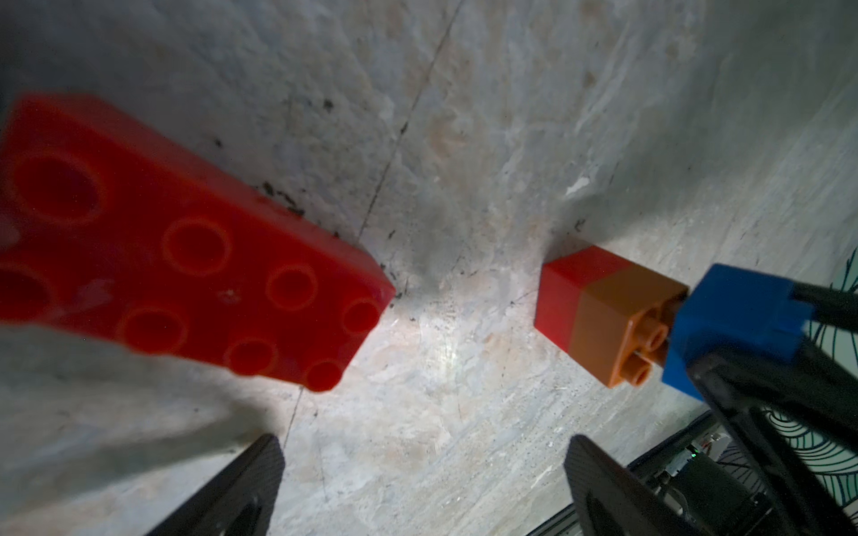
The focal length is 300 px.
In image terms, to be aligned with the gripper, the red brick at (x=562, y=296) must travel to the left.
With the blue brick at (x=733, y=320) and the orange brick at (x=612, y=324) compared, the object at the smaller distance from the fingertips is the orange brick.
